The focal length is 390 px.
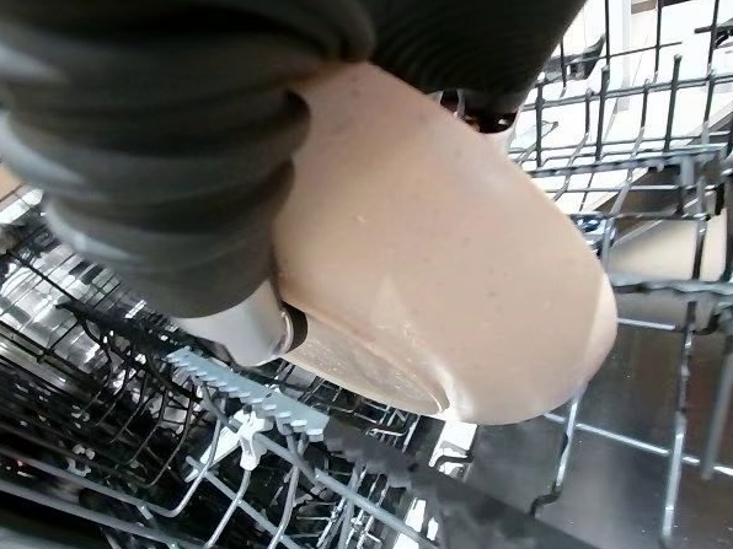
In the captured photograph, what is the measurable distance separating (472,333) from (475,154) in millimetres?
44

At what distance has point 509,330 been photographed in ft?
0.34

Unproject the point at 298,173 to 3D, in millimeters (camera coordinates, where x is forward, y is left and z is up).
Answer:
(81, 14, 21)

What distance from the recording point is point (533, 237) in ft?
0.31

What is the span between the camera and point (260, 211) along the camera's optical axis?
0.07 meters

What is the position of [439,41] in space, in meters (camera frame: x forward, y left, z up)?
(0.073, -0.013, 0.041)

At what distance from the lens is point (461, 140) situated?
0.08 meters

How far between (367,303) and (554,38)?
2.52 inches

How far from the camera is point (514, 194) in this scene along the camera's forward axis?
0.09 metres

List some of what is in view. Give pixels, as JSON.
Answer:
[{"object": "plate", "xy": [451, 256]}]

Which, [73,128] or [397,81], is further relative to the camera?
[397,81]

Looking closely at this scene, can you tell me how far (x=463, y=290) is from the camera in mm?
95

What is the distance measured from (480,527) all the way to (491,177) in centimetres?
12.2

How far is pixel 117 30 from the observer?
1.56 inches

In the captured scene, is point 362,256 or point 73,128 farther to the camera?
point 362,256

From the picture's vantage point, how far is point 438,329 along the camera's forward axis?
0.10 m

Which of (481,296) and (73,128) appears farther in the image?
(481,296)

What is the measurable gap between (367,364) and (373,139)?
7.2cm
